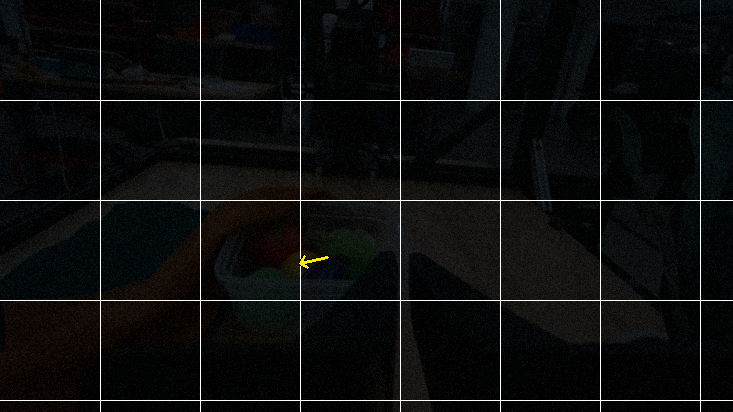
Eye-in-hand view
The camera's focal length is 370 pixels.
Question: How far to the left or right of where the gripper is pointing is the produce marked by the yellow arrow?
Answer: 3.0 inches to the left

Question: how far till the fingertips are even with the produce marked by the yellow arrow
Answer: around 8.7 inches

